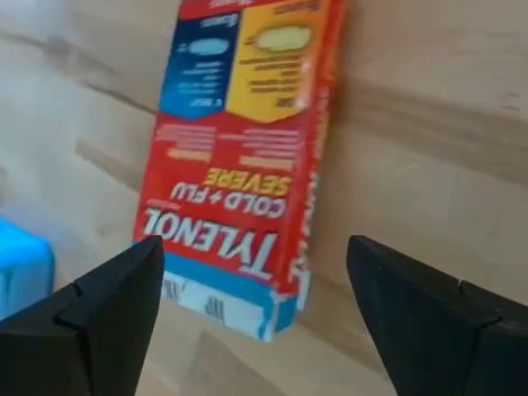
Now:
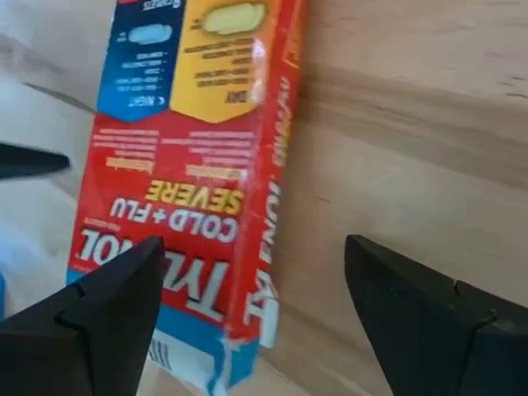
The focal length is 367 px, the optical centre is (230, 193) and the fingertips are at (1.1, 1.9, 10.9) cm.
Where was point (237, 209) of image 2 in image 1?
[285, 191]
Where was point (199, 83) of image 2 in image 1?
[252, 90]
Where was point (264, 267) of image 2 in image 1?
[304, 238]
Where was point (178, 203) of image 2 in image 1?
[233, 186]
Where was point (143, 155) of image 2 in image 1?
[202, 147]
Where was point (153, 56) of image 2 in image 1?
[211, 66]
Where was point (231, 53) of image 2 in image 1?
[280, 66]
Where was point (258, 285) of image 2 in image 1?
[299, 252]
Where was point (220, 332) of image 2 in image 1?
[268, 288]
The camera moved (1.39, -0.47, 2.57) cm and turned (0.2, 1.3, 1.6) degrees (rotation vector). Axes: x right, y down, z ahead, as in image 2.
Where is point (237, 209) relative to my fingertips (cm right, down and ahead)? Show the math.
Match in image 1: (285, 191)
Lens distortion: small
Corrected for the turn = (285, 191) rotated by (-0.2, -1.3, -1.6) degrees = (276, 191)
Parallax in x = 276 - 237 = 39 px
Pixels from centre = 276 - 230 = 46 px
Depth = (focal length · move right - pixels from centre · move ahead) / parallax = (367 · 1.39 - 46 · 2.57) / 39 = (510.13 - 118.22) / 39 = 391.91 / 39 = 10.0 cm
Right of the camera = (x - centre x) · depth / focal length = (237 - 230) · 10.0 / 367 = 0.2 cm
Down from the camera = (y - centre y) · depth / focal length = (209 - 193) · 10.0 / 367 = 0.4 cm
From the fingertips = (right, down, depth) - fingertips = (0.2, 0.4, 10.0) - (1.1, 1.9, 10.9) = (-0.9, -1.5, -0.9) cm
Between the fingers? maybe
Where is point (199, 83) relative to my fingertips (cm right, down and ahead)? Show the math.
Match in image 1: (252, 90)
Lens distortion: small
Corrected for the turn = (252, 90) rotated by (-0.2, -1.3, -1.6) degrees = (241, 91)
Parallax in x = 241 - 199 = 42 px
Pixels from centre = 241 - 230 = 11 px
Depth = (focal length · move right - pixels from centre · move ahead) / parallax = (367 · 1.39 - 11 · 2.57) / 42 = (510.13 - 28.27) / 42 = 481.86 / 42 = 11.5 cm
Right of the camera = (x - centre x) · depth / focal length = (199 - 230) · 11.5 / 367 = -1.0 cm
Down from the camera = (y - centre y) · depth / focal length = (83 - 193) · 11.5 / 367 = -3.4 cm
From the fingertips = (right, down, depth) - fingertips = (-1.0, -3.4, 11.5) - (1.1, 1.9, 10.9) = (-2.1, -5.3, 0.6) cm
Between the fingers? no
